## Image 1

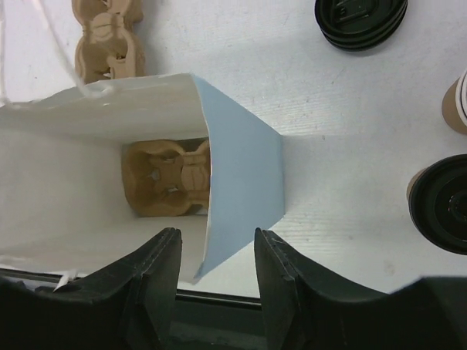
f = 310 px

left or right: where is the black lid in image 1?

Right.

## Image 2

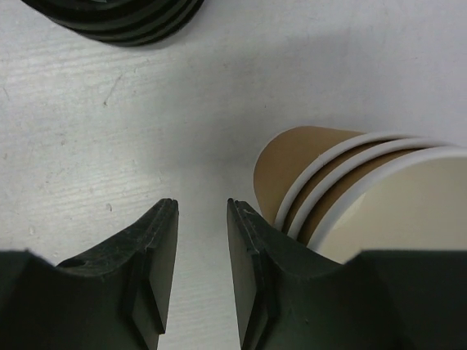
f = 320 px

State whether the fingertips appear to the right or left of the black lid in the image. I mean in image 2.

Right.

